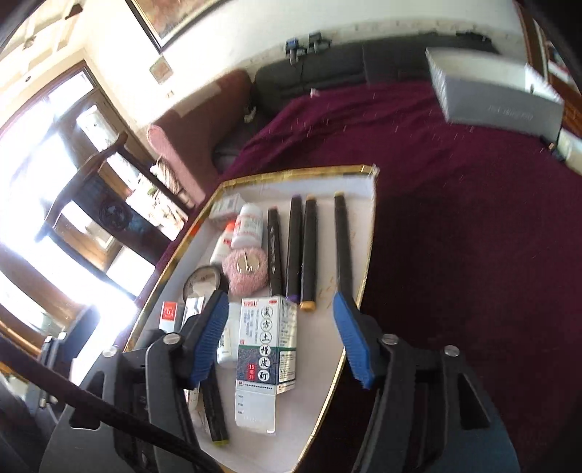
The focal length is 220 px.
Operator: Distance from camera: which is greater, the tape roll at (204, 280) or the green tincture box at (266, 357)?
Robot: As for the tape roll at (204, 280) and the green tincture box at (266, 357), the farther away is the tape roll.
Operator: What depth would a depth sensor at the camera report for the spot at pixel (230, 369)? Report lengths in mm.
Robot: The distance between the lens and the spot at pixel (230, 369) is 178 millimeters.
Operator: Please give distance of the green tincture box at (266, 357) from the spot at pixel (303, 378). Report lengths in mm.
Robot: As the crow flies, the green tincture box at (266, 357) to the spot at pixel (303, 378) is 40 millimeters.
Operator: The spot at pixel (411, 207) and the spot at pixel (303, 378): which is further from the camera?
Robot: In this photo, of the spot at pixel (411, 207) and the spot at pixel (303, 378), the more distant one is the spot at pixel (411, 207).
Operator: How far back from the lens is the spot at pixel (258, 430)? Report lengths in mm.
Robot: The distance from the camera to the spot at pixel (258, 430) is 130 millimeters.
Operator: Tell me the distance between the camera and the spot at pixel (304, 253). Report lengths in mm.
Robot: In this image, the depth of the spot at pixel (304, 253) is roughly 218 millimeters.
